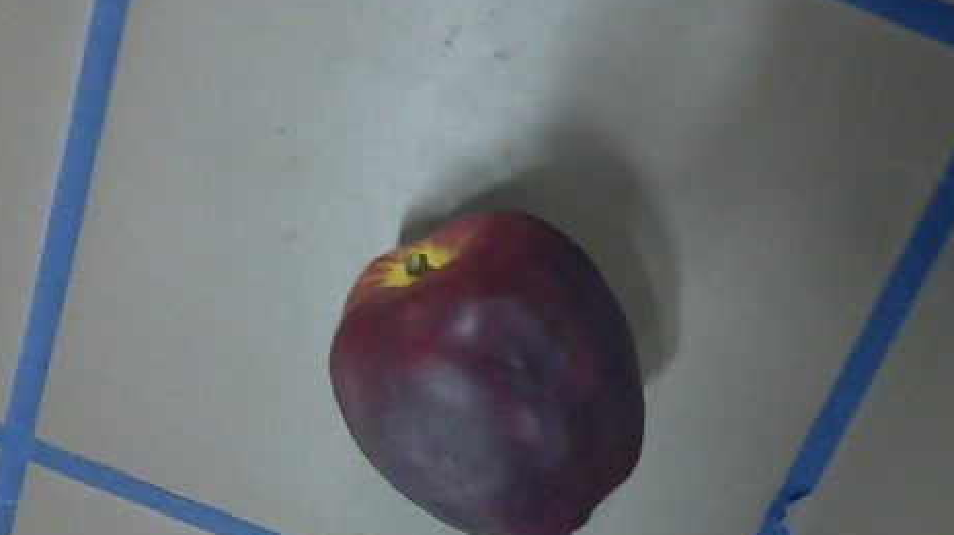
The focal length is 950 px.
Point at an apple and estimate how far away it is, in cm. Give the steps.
Pixel: (483, 353)
Edges: (364, 451), (626, 320)
Size in pixels = √((626 - 364)² + (451 - 320)²) = 293 px
True size ≈ 7.4 cm
Distance from the camera = focal length × true size / size in pixels = 950 × 7.4 / 293 = 24.0 cm
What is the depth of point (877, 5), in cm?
25.1
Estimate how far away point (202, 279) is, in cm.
29.0
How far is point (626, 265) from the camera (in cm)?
27.9
